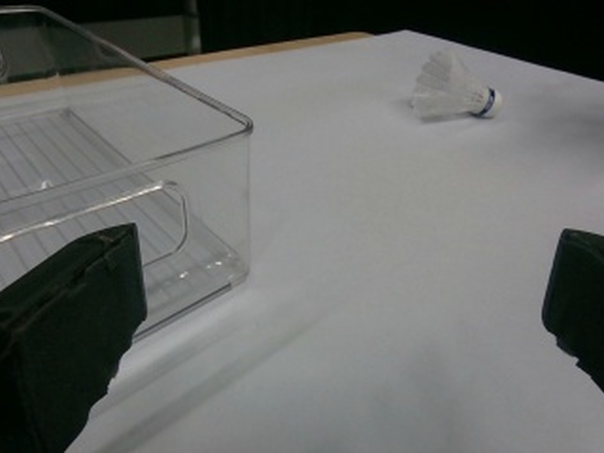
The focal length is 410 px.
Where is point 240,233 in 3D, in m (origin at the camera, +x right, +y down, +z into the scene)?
(-0.027, 0.003, 0.181)

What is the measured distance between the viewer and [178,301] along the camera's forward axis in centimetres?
18.0

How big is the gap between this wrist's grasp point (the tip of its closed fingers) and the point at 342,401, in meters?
0.072

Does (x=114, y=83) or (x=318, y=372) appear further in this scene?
(x=114, y=83)

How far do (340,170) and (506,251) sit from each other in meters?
0.122

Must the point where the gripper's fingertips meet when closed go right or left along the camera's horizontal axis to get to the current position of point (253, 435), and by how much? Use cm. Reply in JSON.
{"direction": "left", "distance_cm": 2.7}

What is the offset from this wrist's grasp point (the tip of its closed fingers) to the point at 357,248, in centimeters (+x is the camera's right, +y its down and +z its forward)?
(2.0, 0.4, 11.4)

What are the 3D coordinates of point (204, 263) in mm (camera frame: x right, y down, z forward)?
(-42, 16, 179)

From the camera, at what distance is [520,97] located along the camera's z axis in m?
0.454

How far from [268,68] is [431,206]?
28.6cm

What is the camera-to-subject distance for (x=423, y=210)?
0.261 m

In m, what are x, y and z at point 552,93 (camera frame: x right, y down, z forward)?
(0.290, -0.154, 0.469)

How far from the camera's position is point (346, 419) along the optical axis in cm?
14.9

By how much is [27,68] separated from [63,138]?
81mm

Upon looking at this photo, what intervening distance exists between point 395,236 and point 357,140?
0.125 meters

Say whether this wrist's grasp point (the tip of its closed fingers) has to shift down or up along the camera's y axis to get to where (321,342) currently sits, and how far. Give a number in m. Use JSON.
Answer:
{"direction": "down", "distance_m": 0.042}

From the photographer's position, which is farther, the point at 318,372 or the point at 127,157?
the point at 127,157

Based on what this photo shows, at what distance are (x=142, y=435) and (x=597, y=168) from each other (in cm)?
36.4

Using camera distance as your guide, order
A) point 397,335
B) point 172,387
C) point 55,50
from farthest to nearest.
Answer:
point 55,50 → point 397,335 → point 172,387

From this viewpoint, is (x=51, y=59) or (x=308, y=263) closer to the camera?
(x=308, y=263)

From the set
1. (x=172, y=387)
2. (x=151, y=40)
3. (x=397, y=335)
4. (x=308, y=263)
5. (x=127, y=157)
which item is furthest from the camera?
(x=151, y=40)

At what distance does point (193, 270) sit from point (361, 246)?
0.095 metres

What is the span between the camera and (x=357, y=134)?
34.5cm

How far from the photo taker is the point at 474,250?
232 mm

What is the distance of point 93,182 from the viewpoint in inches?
4.93

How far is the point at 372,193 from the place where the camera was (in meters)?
0.273

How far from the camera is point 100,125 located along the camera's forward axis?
0.293m
